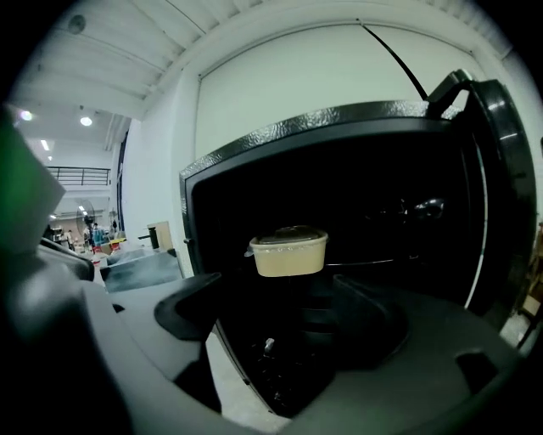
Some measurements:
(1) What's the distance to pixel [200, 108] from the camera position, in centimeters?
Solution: 94.6
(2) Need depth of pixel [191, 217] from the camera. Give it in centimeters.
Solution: 16.5
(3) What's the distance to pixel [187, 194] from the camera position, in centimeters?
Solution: 16.6
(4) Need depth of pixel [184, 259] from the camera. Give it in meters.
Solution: 0.806
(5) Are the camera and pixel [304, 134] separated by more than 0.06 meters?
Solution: yes
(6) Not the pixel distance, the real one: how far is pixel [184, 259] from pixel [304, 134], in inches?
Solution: 42.0
